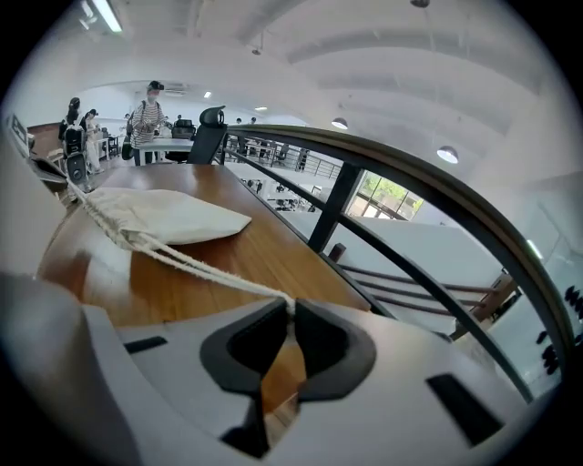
Query: Camera distance of the point at x=369, y=113? I need it in metres. Roughly is fine.
Result: 3.30
Query: Give me the range from the camera to the point at x=253, y=230. I need it in metres. Roughly is fine.
Result: 0.32
Query: Given 0.094m, is the point at x=411, y=183 nearer the camera than that? Reply YES or NO.
Result: NO
Query: Say how far the point at x=259, y=201 is from the point at x=172, y=259. I need it in metres. Roughly is fine.
Result: 0.33
Query: Which is closer: the point at x=172, y=259, the point at x=181, y=146?
Result: point at x=172, y=259
Query: I'm trying to tell which is farther from the camera, the point at x=259, y=201 or the point at x=217, y=167.
Result: point at x=217, y=167
Query: Length of the straight line joining the point at x=369, y=113 and the point at x=217, y=167? I need it in metres. Roughly is fine.
Result: 5.25
